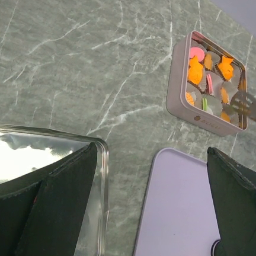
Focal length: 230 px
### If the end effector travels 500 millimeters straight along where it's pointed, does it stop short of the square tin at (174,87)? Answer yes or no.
no

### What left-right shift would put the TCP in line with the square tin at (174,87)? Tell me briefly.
Looks like 30 millimeters to the right.

